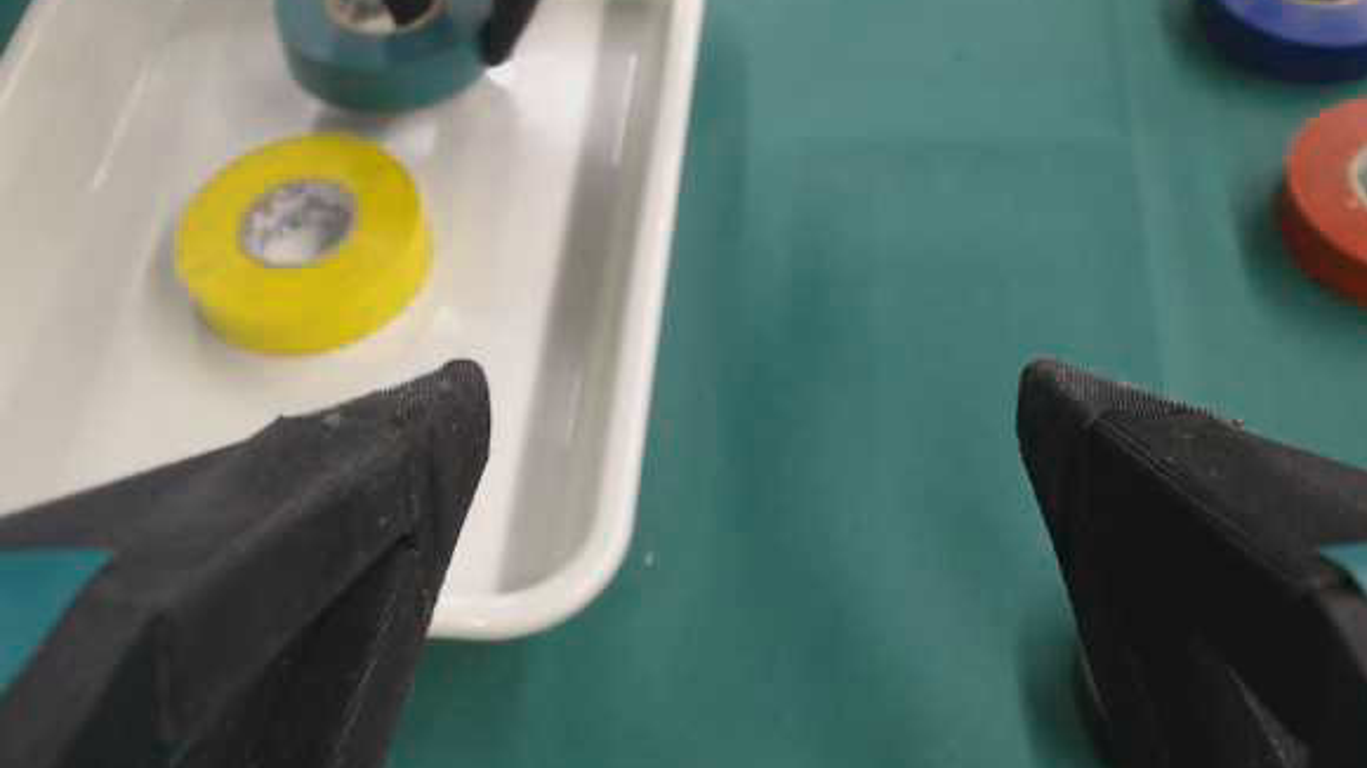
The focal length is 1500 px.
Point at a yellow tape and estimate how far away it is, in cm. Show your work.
Pixel: (300, 250)
Edges: (186, 285), (421, 207)
Span in the image = √((421 - 186)² + (285 - 207)²) = 248 px
True span ≈ 7.4 cm
Distance from the camera = focal length × true span / span in the image = 1500 × 7.4 / 248 = 44.8 cm
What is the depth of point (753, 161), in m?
0.505
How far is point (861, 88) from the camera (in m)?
0.524
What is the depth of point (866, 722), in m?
0.385
